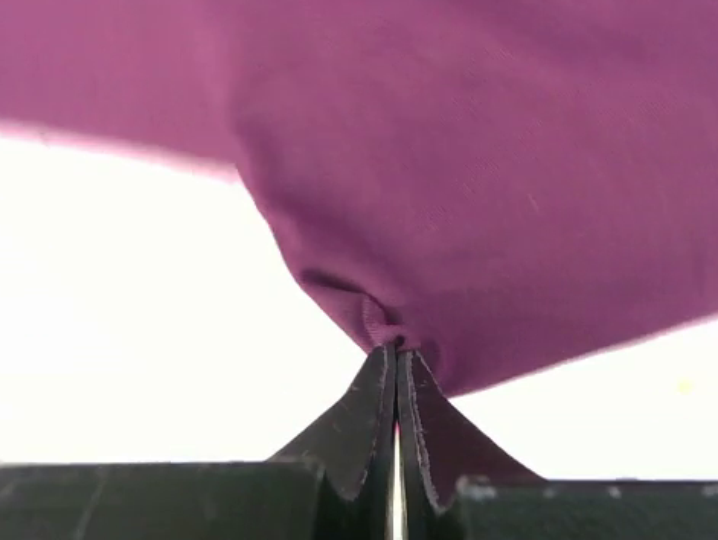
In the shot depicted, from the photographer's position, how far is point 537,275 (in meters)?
0.222

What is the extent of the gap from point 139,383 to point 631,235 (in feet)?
0.933

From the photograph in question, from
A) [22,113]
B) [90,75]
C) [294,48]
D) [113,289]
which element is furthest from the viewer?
[113,289]

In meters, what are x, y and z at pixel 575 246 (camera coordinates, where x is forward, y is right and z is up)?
(0.216, 0.080, 0.009)

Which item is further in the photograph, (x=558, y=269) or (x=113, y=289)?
(x=113, y=289)

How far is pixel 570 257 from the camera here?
0.713 ft

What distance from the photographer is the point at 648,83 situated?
0.189 m

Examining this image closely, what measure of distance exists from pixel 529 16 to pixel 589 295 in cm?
10.2

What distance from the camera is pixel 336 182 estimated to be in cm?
22.4

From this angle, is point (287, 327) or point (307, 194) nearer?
point (307, 194)

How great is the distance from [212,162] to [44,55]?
78 mm

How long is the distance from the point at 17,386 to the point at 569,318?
35.3cm

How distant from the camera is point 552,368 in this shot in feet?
0.866

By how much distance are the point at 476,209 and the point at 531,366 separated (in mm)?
73

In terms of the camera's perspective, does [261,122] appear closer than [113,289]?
Yes

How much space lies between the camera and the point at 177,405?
1.182 feet

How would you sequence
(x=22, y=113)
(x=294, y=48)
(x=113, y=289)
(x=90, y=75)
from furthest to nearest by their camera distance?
1. (x=113, y=289)
2. (x=22, y=113)
3. (x=90, y=75)
4. (x=294, y=48)

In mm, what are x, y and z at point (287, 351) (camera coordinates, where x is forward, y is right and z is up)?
(309, -36, -42)

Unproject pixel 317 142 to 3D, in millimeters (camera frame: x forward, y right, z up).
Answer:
(223, -15, 47)

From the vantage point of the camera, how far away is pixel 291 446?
8.2 cm

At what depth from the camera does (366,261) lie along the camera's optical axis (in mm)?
224

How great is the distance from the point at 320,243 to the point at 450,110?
6.7cm

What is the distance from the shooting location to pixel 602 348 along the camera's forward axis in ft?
0.789
